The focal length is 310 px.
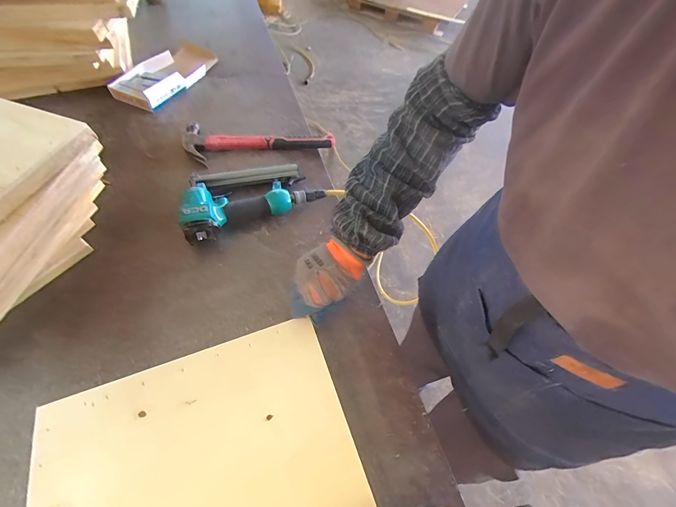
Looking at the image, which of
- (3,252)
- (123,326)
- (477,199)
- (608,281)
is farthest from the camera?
(477,199)

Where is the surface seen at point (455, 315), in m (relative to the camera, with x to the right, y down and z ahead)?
(0.210, 0.111, 0.559)

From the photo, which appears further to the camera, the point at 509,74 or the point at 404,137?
the point at 404,137

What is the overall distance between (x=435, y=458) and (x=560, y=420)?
0.596 ft

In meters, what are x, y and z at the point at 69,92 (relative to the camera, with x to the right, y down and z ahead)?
(-0.705, -0.423, 0.821)

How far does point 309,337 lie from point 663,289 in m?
0.381

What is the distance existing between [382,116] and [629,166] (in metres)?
2.139

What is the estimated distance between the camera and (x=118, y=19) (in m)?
0.678

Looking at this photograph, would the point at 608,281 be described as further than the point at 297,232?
No

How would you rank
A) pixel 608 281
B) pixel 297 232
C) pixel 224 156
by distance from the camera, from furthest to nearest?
pixel 224 156 → pixel 297 232 → pixel 608 281

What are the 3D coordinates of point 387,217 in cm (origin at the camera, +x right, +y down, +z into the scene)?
(6.8, -4.9, 43.2)

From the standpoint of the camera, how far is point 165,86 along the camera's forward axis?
0.761 metres

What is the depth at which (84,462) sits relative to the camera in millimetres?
372

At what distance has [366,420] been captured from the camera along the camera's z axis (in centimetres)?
43.7

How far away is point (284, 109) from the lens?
2.588ft

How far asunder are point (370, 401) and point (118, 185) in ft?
2.117

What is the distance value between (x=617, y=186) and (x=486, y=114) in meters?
0.188

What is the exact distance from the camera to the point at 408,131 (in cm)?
40.1

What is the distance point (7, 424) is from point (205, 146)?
21.59 inches

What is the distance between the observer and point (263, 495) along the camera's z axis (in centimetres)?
37.4

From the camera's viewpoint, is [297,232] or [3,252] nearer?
[3,252]

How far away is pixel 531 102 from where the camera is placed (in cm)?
27.7

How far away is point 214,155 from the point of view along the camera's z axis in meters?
0.675
